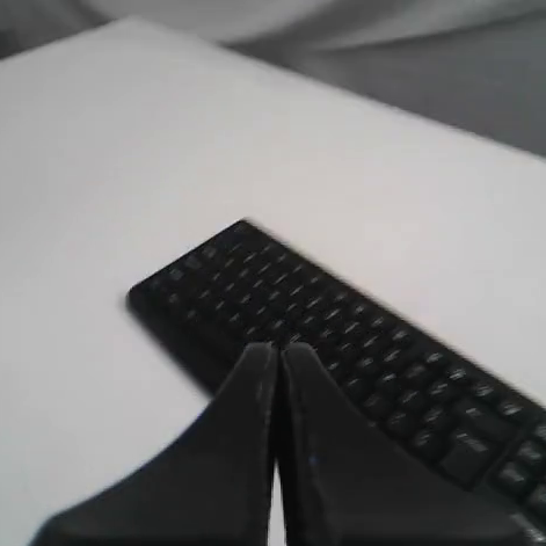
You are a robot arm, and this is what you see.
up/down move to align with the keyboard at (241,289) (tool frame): down: 4.5 inches
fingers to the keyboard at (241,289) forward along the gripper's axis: 12.9 inches
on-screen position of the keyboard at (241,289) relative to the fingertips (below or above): above
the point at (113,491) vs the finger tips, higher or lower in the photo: lower
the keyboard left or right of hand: left
